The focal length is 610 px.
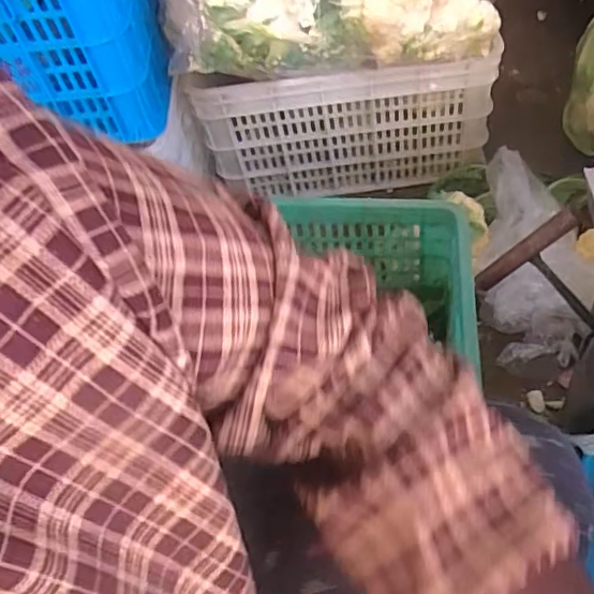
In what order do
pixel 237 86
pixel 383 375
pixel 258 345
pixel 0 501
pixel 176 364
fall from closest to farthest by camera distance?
pixel 0 501 < pixel 176 364 < pixel 258 345 < pixel 383 375 < pixel 237 86

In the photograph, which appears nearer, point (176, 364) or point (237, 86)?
point (176, 364)

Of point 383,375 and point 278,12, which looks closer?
point 383,375

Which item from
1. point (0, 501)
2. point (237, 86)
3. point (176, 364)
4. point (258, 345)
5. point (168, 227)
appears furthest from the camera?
point (237, 86)

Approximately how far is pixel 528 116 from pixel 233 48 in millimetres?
645

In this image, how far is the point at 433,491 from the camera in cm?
26.4

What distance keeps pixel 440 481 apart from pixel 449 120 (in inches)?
34.39

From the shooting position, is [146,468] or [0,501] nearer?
[0,501]

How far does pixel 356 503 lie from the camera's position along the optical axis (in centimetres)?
28.3

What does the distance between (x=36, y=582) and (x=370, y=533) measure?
15.1cm

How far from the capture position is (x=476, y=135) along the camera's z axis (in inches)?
41.44

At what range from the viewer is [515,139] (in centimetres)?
118.1

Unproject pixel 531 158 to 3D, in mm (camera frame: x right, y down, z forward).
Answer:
(478, -283, 1175)

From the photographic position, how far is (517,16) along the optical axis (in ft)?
4.276

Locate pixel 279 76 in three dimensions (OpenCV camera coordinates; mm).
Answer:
(-25, -346, 943)

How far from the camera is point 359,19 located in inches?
31.26

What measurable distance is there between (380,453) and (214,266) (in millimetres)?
114

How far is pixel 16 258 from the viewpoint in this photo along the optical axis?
174mm

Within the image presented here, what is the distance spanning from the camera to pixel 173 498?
23.6cm

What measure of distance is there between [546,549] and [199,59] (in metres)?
0.828

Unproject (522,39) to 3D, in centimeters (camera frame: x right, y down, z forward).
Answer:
(50.8, -58.0, 128.2)

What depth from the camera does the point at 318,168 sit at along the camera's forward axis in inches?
43.90

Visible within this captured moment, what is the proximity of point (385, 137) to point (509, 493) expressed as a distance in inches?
34.15
